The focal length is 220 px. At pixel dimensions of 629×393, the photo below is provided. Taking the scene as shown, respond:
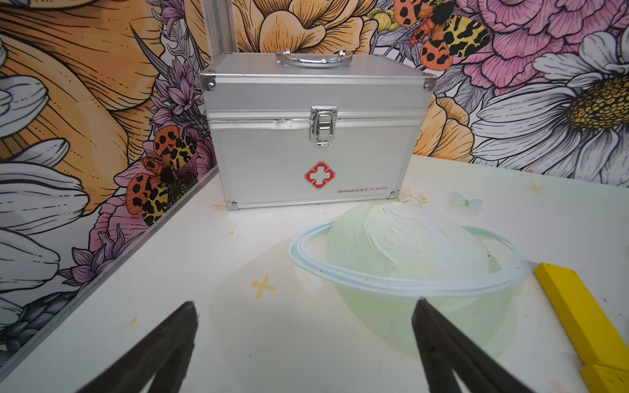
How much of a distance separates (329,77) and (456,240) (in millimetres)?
236

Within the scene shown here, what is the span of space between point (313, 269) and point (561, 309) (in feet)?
0.770

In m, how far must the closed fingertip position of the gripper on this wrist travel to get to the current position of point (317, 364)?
0.108

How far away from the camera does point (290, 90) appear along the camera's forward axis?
22.4 cm

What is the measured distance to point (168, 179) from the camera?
1.166ft

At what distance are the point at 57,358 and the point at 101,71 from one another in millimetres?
258

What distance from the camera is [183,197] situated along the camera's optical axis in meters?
0.376

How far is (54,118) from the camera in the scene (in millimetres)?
210

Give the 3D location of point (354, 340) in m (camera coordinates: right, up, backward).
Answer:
(0.040, -0.118, -0.185)

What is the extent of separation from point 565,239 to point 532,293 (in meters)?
0.118

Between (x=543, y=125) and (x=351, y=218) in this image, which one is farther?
(x=543, y=125)

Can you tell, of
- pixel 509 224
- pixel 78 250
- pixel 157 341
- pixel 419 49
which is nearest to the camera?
pixel 157 341

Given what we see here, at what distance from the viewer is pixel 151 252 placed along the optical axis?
24.9 centimetres

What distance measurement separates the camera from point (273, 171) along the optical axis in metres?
0.273

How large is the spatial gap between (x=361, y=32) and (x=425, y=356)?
417 millimetres

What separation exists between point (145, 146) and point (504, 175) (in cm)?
58.2

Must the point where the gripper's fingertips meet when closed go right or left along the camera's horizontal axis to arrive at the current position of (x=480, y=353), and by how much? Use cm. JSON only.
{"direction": "right", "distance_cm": 5.3}

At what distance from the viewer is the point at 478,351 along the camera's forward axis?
0.069 meters

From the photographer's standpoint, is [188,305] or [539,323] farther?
[539,323]

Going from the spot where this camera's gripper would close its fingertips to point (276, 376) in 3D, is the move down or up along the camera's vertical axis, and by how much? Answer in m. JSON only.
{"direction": "down", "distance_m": 0.080}

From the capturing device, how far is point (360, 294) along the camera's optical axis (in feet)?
0.710

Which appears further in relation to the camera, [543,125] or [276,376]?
[543,125]

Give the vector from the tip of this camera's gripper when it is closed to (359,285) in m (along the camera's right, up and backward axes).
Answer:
(0.053, -0.040, -0.127)

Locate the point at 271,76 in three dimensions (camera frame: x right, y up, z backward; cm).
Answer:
(-3.6, 10.6, -21.8)

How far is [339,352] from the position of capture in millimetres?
178

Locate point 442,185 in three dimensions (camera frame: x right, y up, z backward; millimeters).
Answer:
(219, 7, -357)

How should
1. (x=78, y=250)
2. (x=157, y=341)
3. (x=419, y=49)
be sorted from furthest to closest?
(x=419, y=49), (x=78, y=250), (x=157, y=341)
